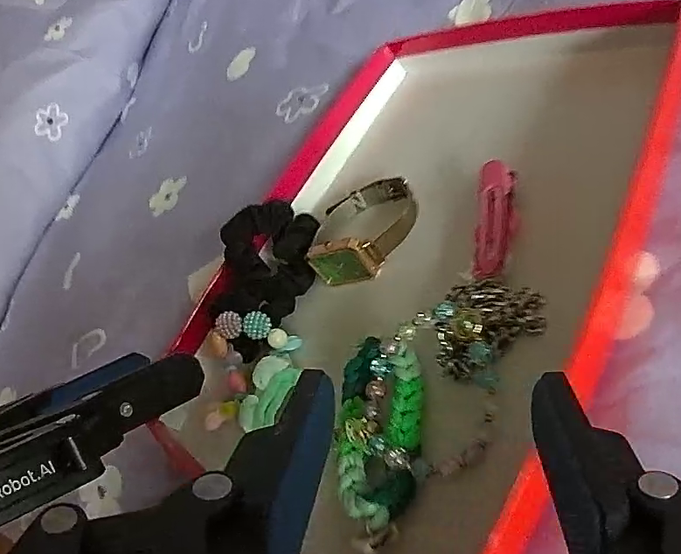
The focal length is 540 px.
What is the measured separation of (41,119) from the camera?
22.34 inches

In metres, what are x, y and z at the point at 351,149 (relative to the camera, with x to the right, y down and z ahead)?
(0.006, -0.081, 0.339)

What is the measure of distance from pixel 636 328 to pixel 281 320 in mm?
178

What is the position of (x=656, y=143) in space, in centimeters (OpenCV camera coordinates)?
(11.5, -4.9, 16.9)

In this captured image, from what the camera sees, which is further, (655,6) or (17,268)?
(17,268)

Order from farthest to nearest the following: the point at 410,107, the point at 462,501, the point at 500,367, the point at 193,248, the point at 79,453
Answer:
the point at 193,248, the point at 410,107, the point at 500,367, the point at 462,501, the point at 79,453

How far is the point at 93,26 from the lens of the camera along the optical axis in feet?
1.960

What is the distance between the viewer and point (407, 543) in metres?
0.167

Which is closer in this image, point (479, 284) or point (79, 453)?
point (79, 453)

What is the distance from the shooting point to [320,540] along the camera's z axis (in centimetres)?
18.8

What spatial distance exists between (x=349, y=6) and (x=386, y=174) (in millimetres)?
219

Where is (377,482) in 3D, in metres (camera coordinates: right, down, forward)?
(0.011, 0.072, 0.180)

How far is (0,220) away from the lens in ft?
1.786

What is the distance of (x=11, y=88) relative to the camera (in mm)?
572

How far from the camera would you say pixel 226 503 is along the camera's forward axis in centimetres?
7.9

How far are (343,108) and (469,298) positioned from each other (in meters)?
0.183

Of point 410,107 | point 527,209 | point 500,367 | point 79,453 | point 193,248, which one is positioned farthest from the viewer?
point 193,248

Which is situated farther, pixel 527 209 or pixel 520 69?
pixel 520 69

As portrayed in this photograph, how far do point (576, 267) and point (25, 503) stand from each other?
0.203 m

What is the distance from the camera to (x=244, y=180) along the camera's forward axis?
381 mm

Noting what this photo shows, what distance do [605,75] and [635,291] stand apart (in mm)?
127

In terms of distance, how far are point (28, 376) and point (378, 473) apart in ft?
1.288

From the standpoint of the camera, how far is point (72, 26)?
59.4 cm
